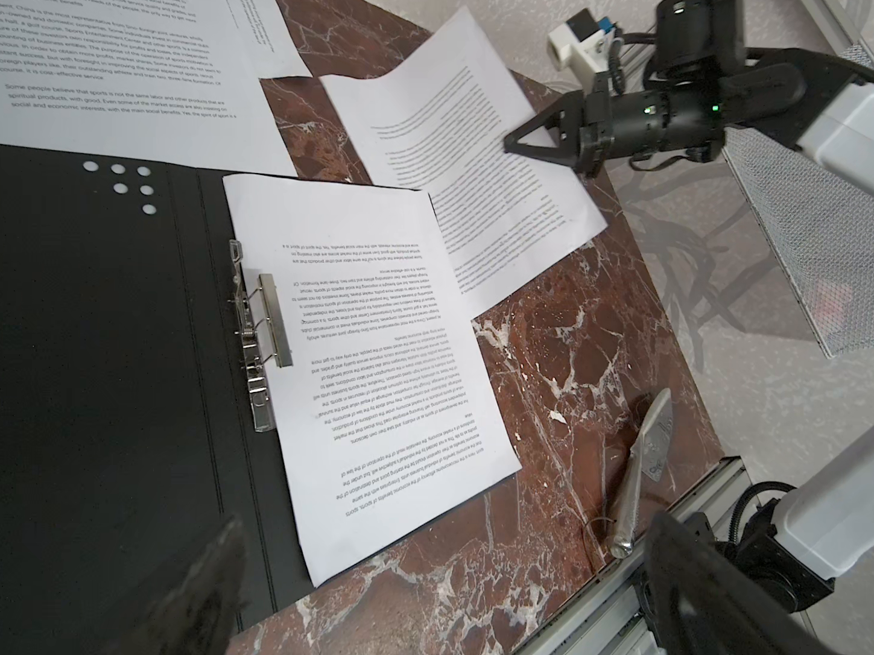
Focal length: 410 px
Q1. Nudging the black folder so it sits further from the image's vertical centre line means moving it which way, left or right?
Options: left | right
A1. left

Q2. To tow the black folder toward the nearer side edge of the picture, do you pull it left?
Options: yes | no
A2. yes

